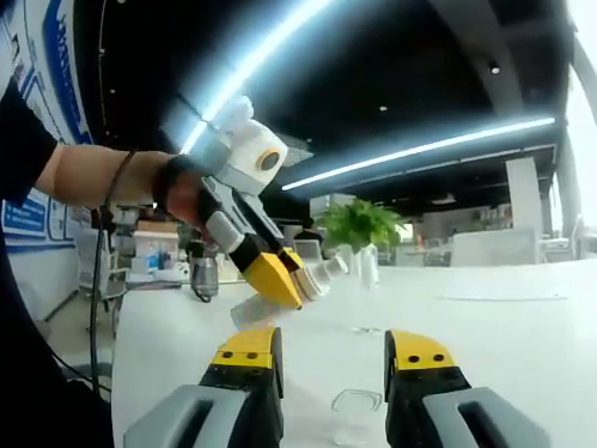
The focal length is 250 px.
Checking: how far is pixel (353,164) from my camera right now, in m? 4.45
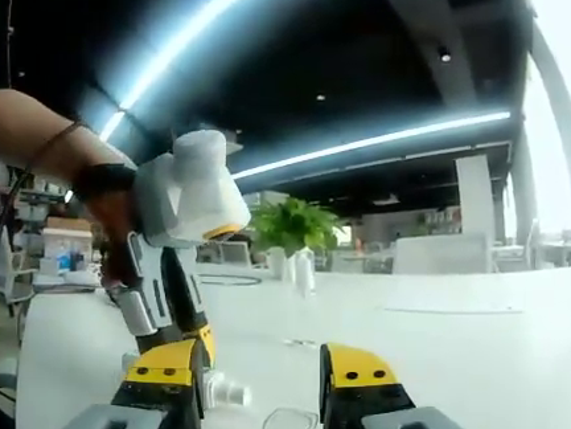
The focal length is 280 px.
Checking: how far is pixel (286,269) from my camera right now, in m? 1.02
